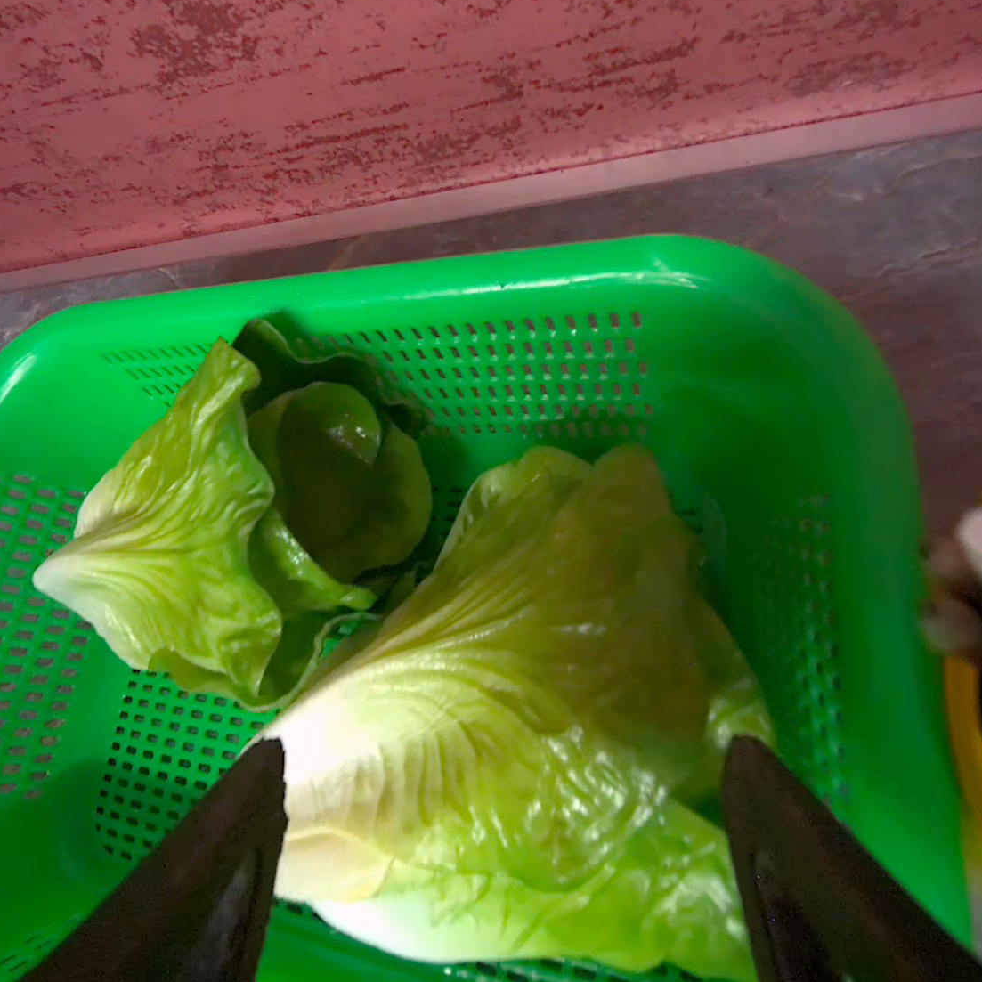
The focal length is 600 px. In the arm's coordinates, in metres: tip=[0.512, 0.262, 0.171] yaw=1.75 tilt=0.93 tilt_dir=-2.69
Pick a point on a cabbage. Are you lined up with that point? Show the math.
Cabbage: pixel (507, 748)
Where the gripper would land, going straight down: (572, 764)
Error right in the picture ≈ -0.018 m
Error up in the picture ≈ 0.002 m
Picture right, in the arm's axes = (cos(yaw), sin(yaw)) = (cos(1.75), sin(1.75)) = (-0.178, 0.984)
Picture up, in the arm's axes = (-sin(yaw), cos(yaw)) = (-0.984, -0.178)
Move = error right * picture right + error up * picture up = -0.018 * (-0.178, 0.984) + 0.002 * (-0.984, -0.178) = (0.001, -0.018) m
New position = tip + move = (0.512, 0.262) + (0.001, -0.018) = (0.513, 0.244) m
Distance to move = sqrt(0.001^2 + (-0.018)^2) = 0.018 m
Lined up (within 0.02 m)? 0.018 < 0.02, so yes
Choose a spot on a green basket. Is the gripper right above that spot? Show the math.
Green basket: pixel (2, 763)
Where the gripper would land, going straight down: (572, 764)
Error right in the picture ≈ -0.279 m
Error up in the picture ≈ -0.009 m
Picture right, in the arm's axes = (cos(yaw), sin(yaw)) = (cos(1.75), sin(1.75)) = (-0.178, 0.984)
Picture up, in the arm's axes = (-sin(yaw), cos(yaw)) = (-0.984, -0.178)
Move = error right * picture right + error up * picture up = -0.279 * (-0.178, 0.984) + (-0.009) * (-0.984, -0.178) = (0.059, -0.273) m
New position = tip + move = (0.512, 0.262) + (0.059, -0.273) = (0.571, -0.011) m
Distance to move = sqrt(0.059^2 + (-0.273)^2) = 0.279 m
Lined up (within 0.02 m)? 0.279 >= 0.02, so no
